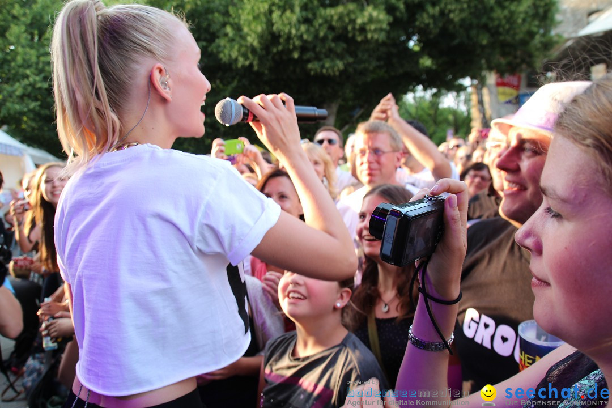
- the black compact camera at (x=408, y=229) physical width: 104 mm.
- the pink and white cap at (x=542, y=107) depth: 1192 mm.
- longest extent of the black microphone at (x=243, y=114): 226 mm.
